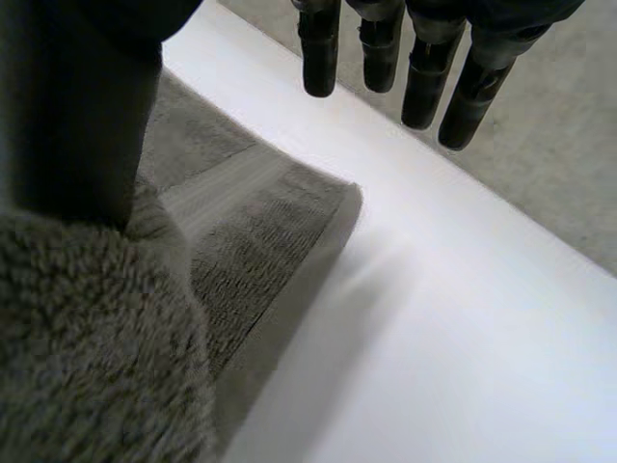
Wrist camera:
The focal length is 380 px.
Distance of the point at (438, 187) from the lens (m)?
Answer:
Roughly 0.488m.
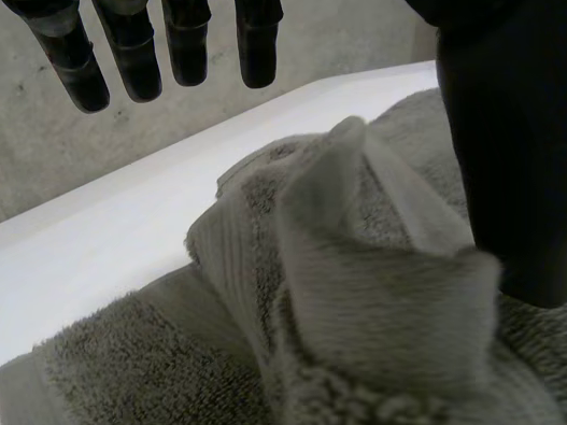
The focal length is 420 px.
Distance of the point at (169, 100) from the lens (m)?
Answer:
Roughly 0.696m.
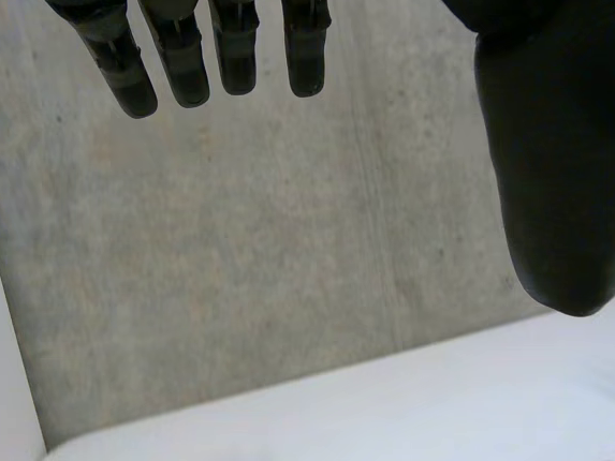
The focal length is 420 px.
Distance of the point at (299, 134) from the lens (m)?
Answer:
Roughly 0.661m.
